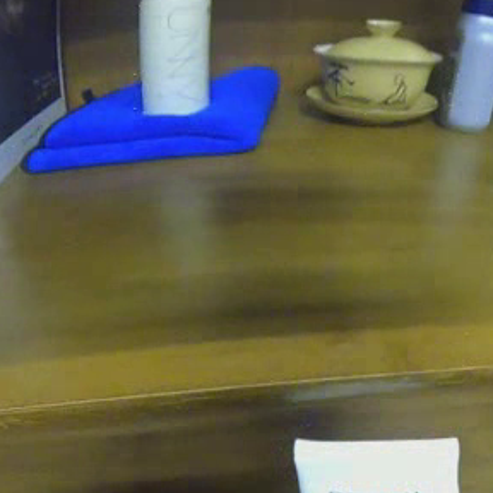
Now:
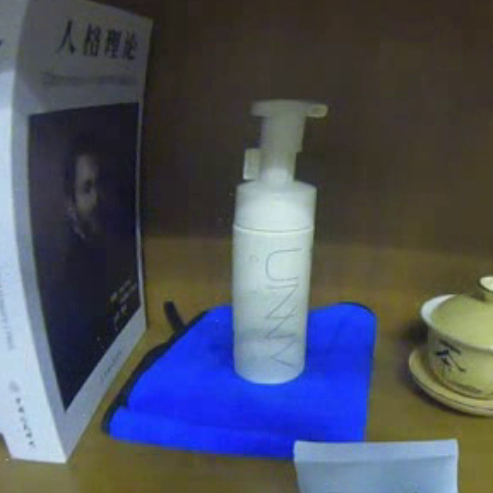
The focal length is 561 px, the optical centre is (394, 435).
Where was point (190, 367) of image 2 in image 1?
[104, 113]
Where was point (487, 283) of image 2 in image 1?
[373, 23]
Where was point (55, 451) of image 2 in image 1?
out of view
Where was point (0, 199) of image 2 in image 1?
out of view
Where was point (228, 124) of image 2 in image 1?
out of view
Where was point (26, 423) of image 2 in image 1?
out of view
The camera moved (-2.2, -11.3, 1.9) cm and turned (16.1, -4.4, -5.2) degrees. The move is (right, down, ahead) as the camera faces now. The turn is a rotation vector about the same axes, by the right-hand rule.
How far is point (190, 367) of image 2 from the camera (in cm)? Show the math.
Same point in image 1: (104, 113)
Lens distortion: too large to triangulate
Depth ~ 30.3 cm
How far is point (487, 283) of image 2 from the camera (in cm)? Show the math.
Same point in image 1: (373, 23)
Lens distortion: too large to triangulate
Depth ~ 32.2 cm
